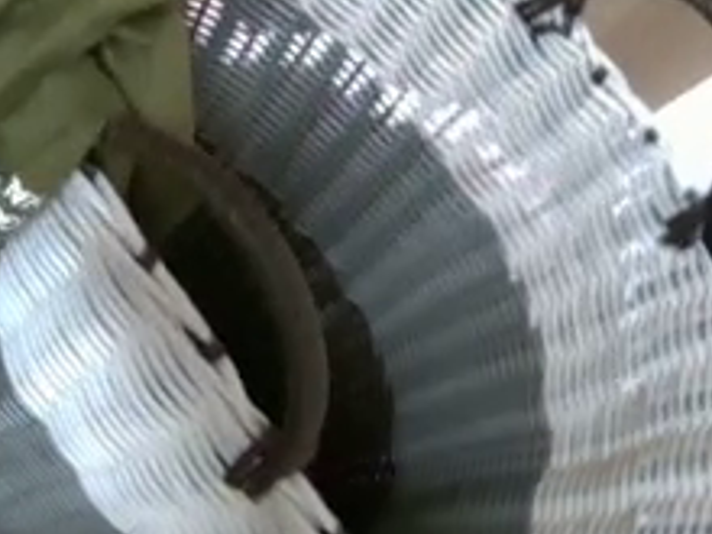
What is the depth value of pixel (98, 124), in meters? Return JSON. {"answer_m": 0.320}
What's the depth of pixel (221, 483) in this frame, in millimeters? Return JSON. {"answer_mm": 356}
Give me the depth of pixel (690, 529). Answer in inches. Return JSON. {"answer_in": 18.9}
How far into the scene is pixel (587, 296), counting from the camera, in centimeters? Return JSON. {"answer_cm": 59.0}
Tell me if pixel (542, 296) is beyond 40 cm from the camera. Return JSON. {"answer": true}
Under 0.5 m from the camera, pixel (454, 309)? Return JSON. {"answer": false}
